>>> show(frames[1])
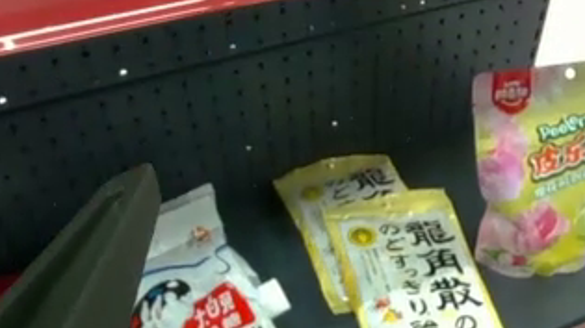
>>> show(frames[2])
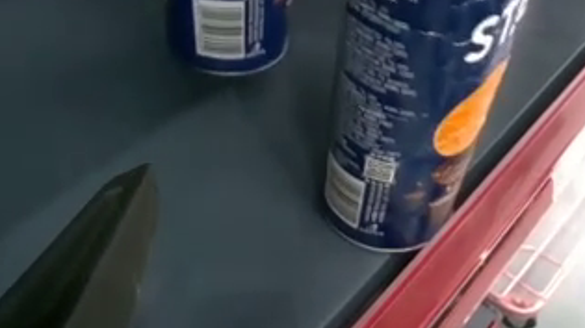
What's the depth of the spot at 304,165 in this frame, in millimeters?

~317 millimetres.

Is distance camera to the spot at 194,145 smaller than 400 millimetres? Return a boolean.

True

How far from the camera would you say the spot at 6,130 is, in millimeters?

~333 millimetres.

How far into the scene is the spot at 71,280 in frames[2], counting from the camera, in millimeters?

~96 millimetres.

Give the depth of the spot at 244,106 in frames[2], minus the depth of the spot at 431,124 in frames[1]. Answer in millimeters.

-371 millimetres.

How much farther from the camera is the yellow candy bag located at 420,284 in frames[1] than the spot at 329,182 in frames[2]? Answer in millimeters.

262 millimetres.

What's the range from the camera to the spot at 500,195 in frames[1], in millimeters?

~519 millimetres.

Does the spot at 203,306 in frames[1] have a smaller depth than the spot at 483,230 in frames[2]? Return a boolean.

False

